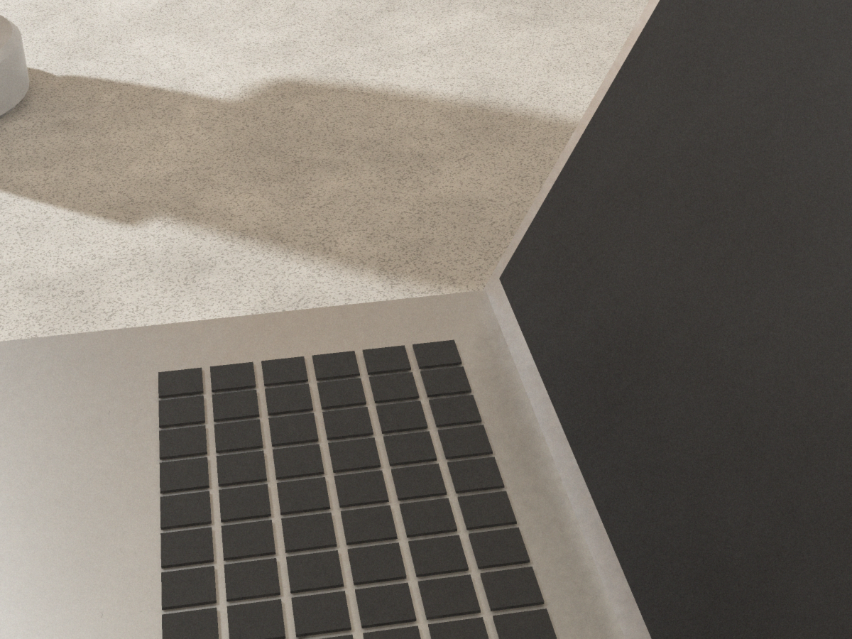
point 188,500 distance from viewpoint: 48.1 cm
lens-to-point 547,229 distance: 55.9 cm
measured depth of point 542,223: 56.6 cm
